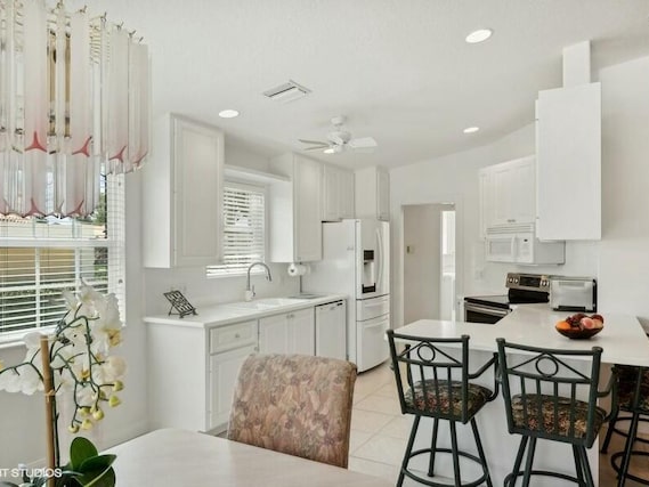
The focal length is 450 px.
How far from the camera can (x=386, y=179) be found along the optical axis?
20.0 feet

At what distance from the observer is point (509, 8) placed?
2.40 m

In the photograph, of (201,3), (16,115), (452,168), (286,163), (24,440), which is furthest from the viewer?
(452,168)

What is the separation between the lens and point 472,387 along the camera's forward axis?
243 centimetres

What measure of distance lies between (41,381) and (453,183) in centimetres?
551

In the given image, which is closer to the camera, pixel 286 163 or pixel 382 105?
pixel 382 105

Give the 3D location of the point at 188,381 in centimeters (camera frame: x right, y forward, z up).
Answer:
(-102, 337, -103)

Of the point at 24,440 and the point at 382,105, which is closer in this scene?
the point at 24,440

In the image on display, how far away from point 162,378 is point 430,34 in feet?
10.1

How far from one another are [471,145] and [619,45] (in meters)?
2.44

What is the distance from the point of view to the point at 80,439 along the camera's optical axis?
38.0 inches

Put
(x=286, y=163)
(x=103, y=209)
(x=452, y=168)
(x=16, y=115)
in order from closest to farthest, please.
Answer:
(x=16, y=115), (x=103, y=209), (x=286, y=163), (x=452, y=168)

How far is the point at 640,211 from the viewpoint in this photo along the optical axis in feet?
10.9

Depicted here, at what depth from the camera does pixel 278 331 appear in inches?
160

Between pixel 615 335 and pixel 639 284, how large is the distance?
1019mm

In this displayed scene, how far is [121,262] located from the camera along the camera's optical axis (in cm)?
342

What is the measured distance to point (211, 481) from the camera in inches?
49.6

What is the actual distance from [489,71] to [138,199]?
2.83 meters

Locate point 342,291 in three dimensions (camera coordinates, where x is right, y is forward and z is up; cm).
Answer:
(21, 520, -55)

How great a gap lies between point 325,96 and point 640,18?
2038 millimetres

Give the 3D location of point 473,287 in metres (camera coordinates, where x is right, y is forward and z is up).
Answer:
(1.85, 5.55, -0.55)

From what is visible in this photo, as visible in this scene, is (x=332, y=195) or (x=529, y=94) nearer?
(x=529, y=94)

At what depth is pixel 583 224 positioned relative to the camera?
10.2 ft
